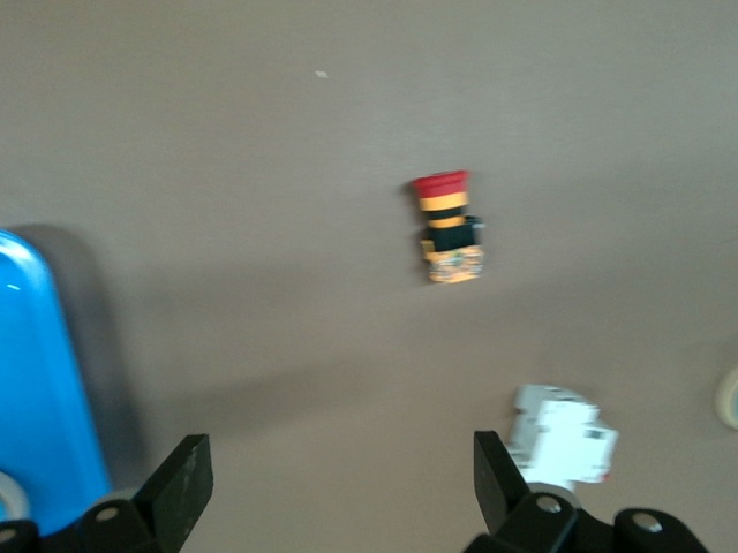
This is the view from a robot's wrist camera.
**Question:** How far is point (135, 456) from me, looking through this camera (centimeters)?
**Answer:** Depth: 32.7 centimeters.

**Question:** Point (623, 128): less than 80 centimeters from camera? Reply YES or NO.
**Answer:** YES.

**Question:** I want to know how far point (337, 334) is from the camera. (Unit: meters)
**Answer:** Its depth is about 0.337 meters.

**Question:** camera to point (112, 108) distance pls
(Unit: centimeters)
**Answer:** Looks like 29.3 centimeters.

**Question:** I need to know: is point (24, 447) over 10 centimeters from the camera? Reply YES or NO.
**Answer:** YES.

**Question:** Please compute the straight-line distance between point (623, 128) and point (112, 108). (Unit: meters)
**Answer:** approx 0.375 meters

